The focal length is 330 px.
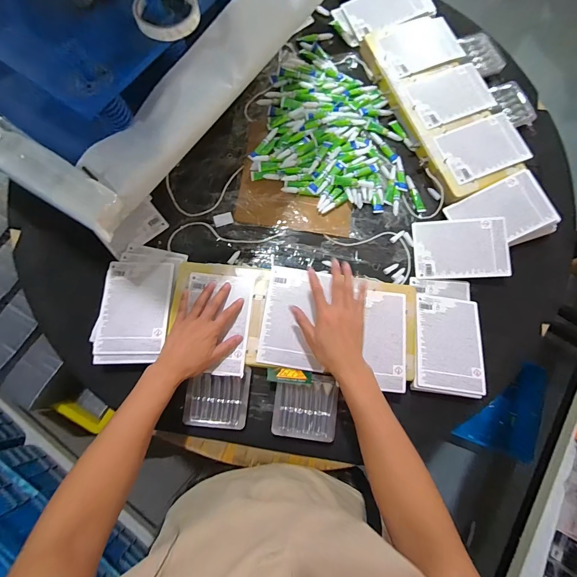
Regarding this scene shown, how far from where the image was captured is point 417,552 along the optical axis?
0.34m

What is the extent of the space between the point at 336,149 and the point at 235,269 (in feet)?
1.05

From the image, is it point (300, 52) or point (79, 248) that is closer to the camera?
point (79, 248)

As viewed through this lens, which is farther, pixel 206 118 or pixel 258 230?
pixel 258 230

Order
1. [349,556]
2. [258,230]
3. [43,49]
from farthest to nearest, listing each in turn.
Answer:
[258,230], [43,49], [349,556]

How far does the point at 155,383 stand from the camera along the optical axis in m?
0.47

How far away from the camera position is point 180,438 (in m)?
0.56

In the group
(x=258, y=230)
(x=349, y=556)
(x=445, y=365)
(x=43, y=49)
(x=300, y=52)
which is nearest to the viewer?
(x=349, y=556)

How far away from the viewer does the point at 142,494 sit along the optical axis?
0.96m

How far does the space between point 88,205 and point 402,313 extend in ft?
1.73

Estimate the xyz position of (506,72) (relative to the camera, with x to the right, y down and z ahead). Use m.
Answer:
(0.486, -0.482, 0.729)

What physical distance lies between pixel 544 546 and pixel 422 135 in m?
0.75

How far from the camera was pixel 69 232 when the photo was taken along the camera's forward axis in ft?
1.96

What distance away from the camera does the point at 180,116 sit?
20.38 inches

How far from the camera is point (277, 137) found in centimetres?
66.8

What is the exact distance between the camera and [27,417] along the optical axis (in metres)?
0.75

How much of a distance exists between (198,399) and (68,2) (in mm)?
619

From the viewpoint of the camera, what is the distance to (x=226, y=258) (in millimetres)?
629

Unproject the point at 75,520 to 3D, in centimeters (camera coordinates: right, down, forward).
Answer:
(-22.1, 24.1, 33.9)

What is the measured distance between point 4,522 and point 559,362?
5.357 feet

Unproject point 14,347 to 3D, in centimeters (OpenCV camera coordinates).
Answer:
(-58.6, 12.6, 69.8)

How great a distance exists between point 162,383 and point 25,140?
41.1 cm

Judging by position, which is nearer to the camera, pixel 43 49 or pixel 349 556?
pixel 349 556
